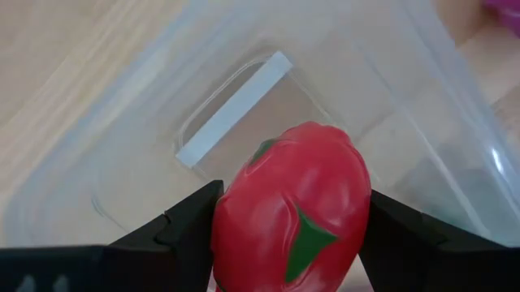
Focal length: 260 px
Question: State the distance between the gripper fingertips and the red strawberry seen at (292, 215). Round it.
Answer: Approximately 4 cm

